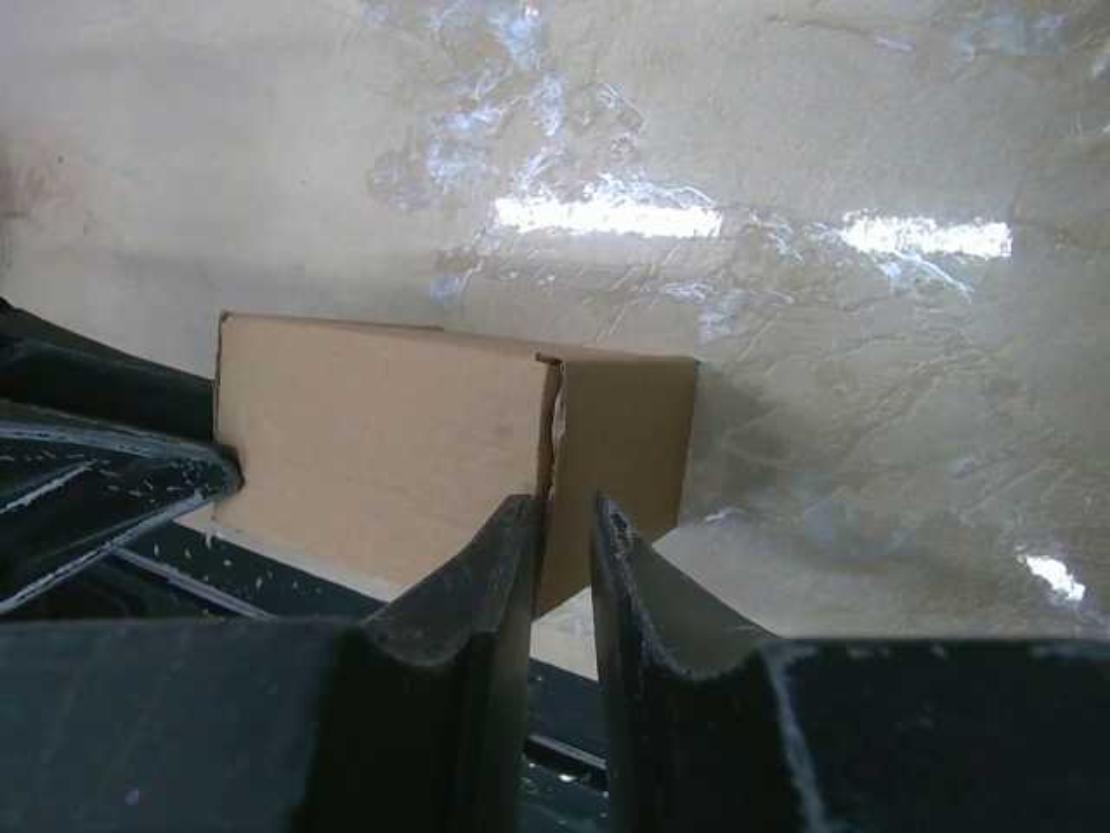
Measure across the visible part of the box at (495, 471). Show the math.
Real size ≈ 14.0 cm
Opposite edges: (223, 441), (678, 492)
Apparent size = sqrt((678 - 223)^2 + (492 - 441)^2) = 458 px
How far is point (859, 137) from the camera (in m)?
0.203
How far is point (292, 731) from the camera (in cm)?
3.1
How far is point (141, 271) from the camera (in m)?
0.370
